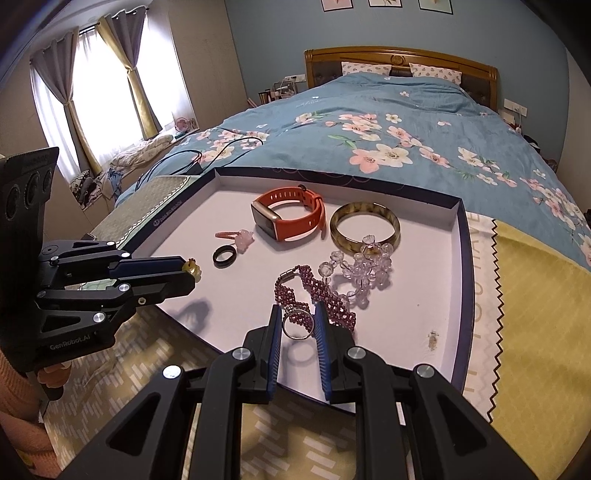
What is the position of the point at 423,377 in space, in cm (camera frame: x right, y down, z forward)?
(4.4, 4.2, 6.1)

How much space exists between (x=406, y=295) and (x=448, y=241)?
76mm

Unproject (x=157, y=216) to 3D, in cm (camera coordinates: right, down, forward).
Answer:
(-15.9, -4.4, 22.1)

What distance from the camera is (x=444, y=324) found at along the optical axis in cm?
12.3

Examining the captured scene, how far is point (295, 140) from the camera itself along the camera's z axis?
497mm

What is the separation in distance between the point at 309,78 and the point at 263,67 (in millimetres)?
670

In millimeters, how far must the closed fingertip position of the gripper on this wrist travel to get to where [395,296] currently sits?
70

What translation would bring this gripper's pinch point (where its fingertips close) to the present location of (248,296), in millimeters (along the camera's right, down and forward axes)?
(-37, -6, 36)

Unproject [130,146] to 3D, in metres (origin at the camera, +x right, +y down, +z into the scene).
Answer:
(-1.740, -1.148, 1.701)

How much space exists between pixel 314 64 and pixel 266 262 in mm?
2333

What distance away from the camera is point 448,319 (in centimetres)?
12.4

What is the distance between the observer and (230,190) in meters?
0.28

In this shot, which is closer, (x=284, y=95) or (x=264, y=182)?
(x=264, y=182)

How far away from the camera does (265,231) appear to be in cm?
20.6

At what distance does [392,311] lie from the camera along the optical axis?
0.14 m

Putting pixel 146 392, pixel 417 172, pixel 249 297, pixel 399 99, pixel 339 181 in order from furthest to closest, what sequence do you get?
pixel 399 99, pixel 417 172, pixel 339 181, pixel 249 297, pixel 146 392

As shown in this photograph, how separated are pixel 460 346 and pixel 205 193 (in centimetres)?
30.9

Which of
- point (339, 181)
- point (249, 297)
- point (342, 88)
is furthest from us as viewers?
point (342, 88)

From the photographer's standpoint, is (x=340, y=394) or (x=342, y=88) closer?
(x=340, y=394)

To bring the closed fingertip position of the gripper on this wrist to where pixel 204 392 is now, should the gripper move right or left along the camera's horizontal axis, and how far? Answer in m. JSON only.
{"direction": "left", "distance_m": 0.030}

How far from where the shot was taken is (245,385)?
0.221 ft

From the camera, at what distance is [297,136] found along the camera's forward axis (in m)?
0.51

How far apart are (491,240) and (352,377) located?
0.19m

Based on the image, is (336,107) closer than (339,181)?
No

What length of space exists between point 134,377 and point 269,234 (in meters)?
0.17

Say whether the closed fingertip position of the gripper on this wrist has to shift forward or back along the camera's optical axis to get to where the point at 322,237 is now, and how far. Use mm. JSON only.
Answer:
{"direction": "forward", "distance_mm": 65}

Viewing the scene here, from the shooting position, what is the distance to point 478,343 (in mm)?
107
